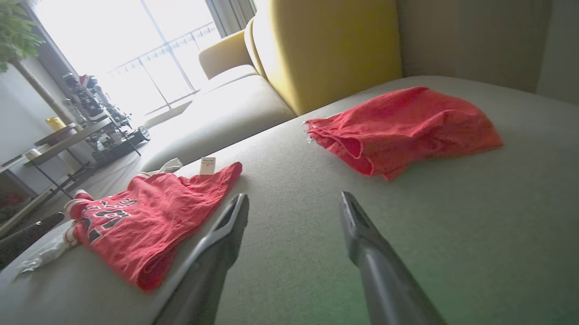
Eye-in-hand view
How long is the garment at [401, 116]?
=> 160 mm
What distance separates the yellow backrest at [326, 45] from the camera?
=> 541 mm
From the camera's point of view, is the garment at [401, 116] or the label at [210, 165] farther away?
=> the label
